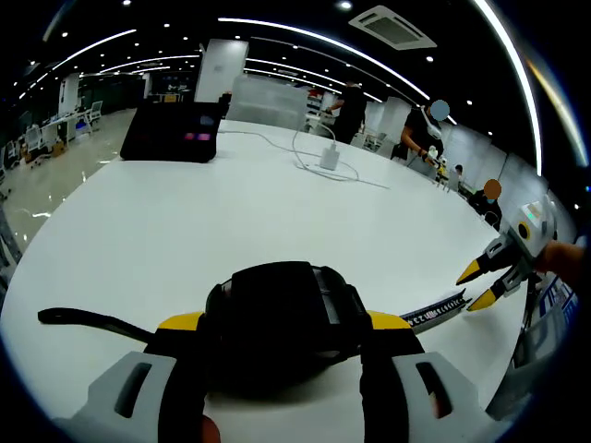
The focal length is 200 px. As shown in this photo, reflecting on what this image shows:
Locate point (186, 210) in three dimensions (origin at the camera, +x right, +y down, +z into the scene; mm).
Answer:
(-138, -18, 237)

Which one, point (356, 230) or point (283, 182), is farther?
point (283, 182)

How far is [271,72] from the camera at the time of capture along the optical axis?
189.21 inches

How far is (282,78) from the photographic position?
16.553 ft

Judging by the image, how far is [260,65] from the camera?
4.553 metres

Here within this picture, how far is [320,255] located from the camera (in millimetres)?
233

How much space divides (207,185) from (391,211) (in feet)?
1.282

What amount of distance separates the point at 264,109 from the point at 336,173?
790 millimetres

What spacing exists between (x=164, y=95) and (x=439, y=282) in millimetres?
6103

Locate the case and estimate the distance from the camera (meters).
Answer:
(282, 318), 0.072 meters

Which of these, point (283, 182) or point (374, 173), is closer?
point (283, 182)

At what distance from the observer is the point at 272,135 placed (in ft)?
2.437

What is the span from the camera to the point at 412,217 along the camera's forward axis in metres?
0.422

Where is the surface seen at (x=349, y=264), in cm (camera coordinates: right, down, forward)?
(7.4, 5.0, 23.1)

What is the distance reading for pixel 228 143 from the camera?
52.4 cm

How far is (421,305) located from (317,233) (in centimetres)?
17.8

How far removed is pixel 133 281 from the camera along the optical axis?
13.6 cm

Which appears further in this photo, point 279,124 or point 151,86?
point 151,86
